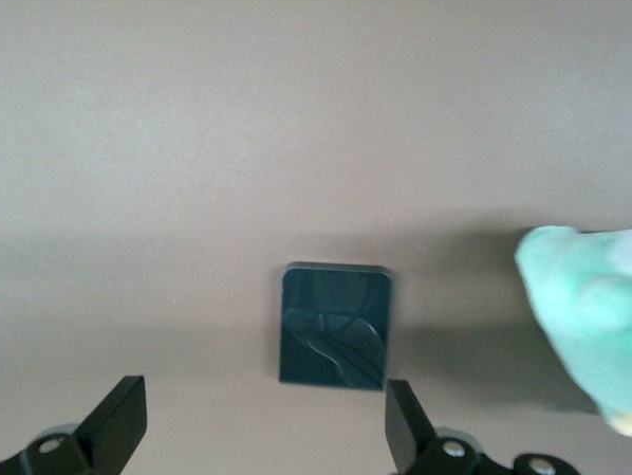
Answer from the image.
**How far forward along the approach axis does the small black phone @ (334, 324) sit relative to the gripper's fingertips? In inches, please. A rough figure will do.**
approx. 4 in

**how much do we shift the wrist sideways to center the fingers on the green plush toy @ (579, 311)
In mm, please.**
right by 142 mm

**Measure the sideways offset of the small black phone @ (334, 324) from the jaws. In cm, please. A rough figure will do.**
right by 4 cm

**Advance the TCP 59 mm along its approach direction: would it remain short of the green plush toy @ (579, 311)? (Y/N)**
N

